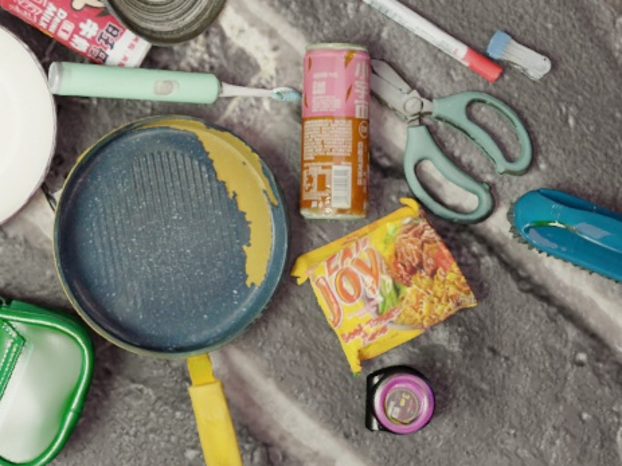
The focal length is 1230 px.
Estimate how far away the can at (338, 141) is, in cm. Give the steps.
Opposite edges: (335, 43), (334, 218)
True span ≈ 14.8 cm
Apparent span = √((335 - 334)² + (218 - 43)²) = 175 px
Depth = focal length · true span / apparent span = 1230 · 14.8 / 175 = 104.0 cm
